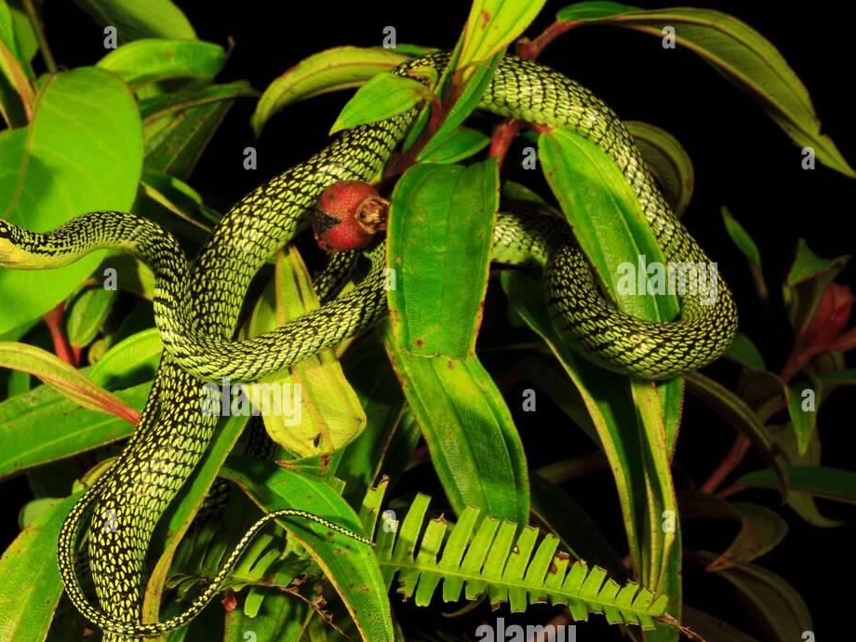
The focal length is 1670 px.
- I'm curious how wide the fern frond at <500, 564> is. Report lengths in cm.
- 2.1 centimetres
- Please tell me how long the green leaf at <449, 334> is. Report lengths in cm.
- 9.7 centimetres
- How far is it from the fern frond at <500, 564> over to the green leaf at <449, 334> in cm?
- 6.3 centimetres
